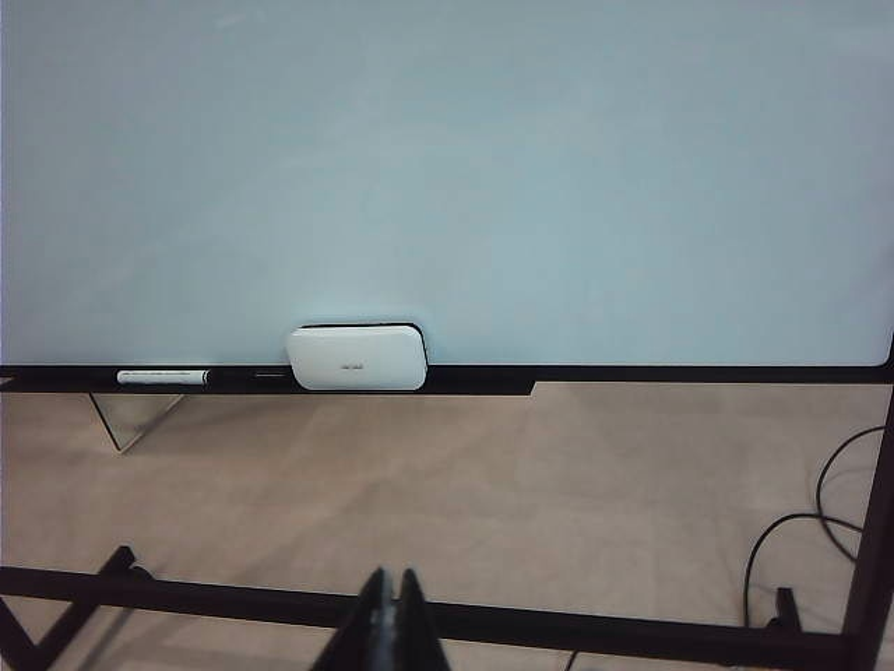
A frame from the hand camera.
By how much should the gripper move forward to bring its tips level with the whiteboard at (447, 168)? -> 424 mm
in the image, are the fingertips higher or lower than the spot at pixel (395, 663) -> higher
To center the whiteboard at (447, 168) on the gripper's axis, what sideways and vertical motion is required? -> 6 mm left, 66 mm down
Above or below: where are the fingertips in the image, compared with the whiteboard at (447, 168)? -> below
